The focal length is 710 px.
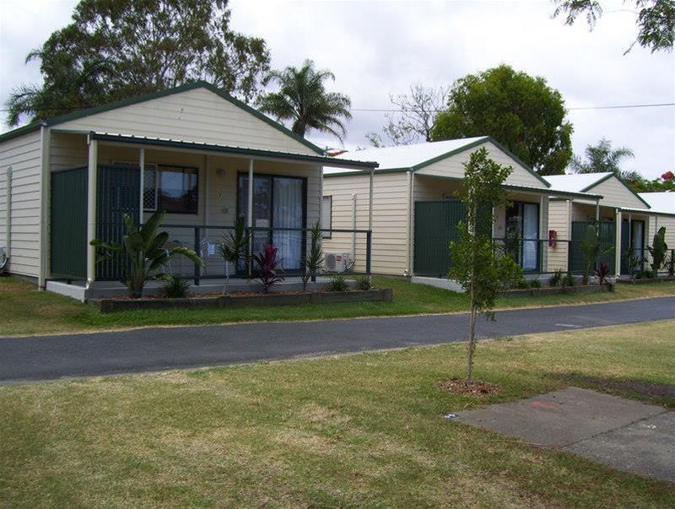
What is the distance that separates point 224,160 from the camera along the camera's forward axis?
52.2 feet

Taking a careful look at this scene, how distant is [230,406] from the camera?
6.23 metres

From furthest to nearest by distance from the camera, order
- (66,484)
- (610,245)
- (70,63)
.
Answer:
1. (70,63)
2. (610,245)
3. (66,484)

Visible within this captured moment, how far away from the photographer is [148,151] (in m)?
14.7

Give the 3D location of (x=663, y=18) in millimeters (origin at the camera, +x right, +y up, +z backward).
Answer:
(3596, 2596, -7840)

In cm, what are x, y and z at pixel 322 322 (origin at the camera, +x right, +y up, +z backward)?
(-26, -121, -1263)

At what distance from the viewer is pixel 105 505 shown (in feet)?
13.6

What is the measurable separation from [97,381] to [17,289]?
7464 millimetres

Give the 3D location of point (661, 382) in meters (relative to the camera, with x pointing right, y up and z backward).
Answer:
(3.68, -1.46, -8.09)

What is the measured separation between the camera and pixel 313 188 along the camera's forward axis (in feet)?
56.7

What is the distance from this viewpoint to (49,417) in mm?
5664

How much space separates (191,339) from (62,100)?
27978mm

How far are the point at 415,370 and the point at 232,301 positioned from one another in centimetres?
573

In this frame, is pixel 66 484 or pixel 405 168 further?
pixel 405 168

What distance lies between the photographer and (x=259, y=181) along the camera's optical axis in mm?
16453

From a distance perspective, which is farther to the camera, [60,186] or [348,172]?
[348,172]

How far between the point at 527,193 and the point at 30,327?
16.2 meters

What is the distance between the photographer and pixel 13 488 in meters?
4.30

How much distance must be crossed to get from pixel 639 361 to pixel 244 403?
5.80 metres

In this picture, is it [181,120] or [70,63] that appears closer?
[181,120]

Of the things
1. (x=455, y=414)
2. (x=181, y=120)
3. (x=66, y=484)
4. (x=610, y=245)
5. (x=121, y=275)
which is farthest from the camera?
(x=610, y=245)

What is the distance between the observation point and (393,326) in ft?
41.2

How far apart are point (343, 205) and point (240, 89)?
19.0 meters
